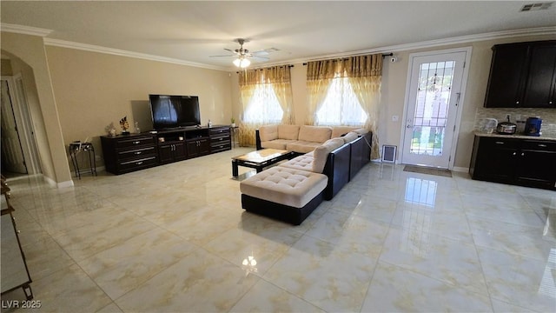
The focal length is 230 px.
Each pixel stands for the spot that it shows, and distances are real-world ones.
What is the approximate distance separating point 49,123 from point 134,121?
1.74 metres

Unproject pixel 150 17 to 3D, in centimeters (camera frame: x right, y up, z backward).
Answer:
(-176, 192, -318)

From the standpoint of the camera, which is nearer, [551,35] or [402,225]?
[402,225]

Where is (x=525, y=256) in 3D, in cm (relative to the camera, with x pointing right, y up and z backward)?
(232, -94, -216)

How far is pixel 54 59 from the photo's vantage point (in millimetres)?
4324

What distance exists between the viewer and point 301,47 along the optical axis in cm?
495

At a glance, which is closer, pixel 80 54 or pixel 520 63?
pixel 520 63

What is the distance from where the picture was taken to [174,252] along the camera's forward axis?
2299 mm

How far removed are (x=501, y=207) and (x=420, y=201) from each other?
39.3 inches

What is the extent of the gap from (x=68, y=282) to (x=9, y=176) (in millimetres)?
5004

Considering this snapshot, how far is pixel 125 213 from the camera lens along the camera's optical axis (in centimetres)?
313

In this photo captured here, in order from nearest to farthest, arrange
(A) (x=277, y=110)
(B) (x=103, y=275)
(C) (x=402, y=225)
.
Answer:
(B) (x=103, y=275) < (C) (x=402, y=225) < (A) (x=277, y=110)

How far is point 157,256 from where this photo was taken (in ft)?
7.38

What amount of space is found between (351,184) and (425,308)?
8.40 ft

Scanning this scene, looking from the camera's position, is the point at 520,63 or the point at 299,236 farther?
the point at 520,63

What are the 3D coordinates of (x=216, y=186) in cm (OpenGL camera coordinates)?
(-110, -54, -412)

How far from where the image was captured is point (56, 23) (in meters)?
3.40

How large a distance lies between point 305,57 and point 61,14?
15.7 feet

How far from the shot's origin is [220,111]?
7762 mm

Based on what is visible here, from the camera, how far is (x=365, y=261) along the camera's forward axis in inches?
83.7

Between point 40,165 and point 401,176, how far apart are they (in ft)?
24.9

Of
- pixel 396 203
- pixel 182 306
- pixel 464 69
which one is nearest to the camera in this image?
pixel 182 306

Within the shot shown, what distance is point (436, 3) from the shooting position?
2840 mm
